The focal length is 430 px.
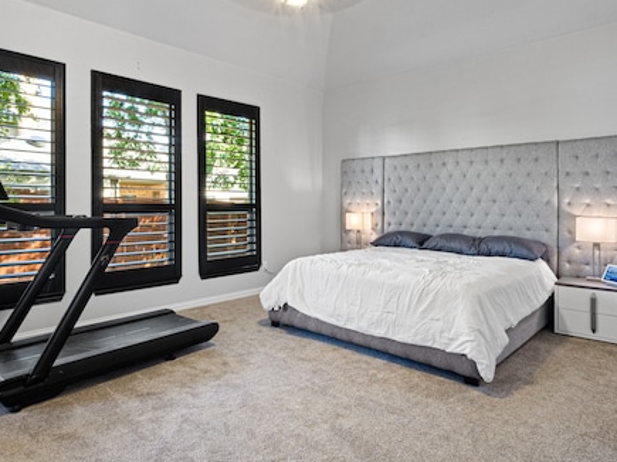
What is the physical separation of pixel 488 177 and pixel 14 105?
181 inches

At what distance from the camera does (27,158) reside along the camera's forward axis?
3579 mm

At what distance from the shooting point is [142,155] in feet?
14.3

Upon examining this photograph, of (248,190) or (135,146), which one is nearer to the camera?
(135,146)

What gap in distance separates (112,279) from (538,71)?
15.6ft

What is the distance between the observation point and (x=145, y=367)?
3.20m

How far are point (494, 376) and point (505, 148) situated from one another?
2674 millimetres

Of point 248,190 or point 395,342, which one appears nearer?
point 395,342

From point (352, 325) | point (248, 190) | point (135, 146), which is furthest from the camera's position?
point (248, 190)

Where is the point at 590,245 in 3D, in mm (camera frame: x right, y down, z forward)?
(2646, 131, 4133)

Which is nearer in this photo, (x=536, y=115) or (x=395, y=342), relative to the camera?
(x=395, y=342)

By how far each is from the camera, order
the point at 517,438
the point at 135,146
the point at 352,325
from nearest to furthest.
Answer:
the point at 517,438 < the point at 352,325 < the point at 135,146

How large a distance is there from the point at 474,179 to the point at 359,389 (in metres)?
3.01

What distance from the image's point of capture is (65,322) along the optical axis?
8.73 ft

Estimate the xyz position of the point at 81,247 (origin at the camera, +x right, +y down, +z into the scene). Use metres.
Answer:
(-2.10, 0.14, 3.97)

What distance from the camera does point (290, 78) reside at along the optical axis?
19.1 ft

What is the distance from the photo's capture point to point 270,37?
511 centimetres

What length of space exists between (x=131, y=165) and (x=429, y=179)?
11.0 feet

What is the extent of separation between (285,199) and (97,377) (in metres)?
3.41

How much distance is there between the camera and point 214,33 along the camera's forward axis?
4.66 meters

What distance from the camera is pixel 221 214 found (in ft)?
16.8

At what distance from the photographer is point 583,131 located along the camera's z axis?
4.18 meters

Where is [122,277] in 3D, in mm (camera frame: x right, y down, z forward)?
(-1828, 445, 4253)
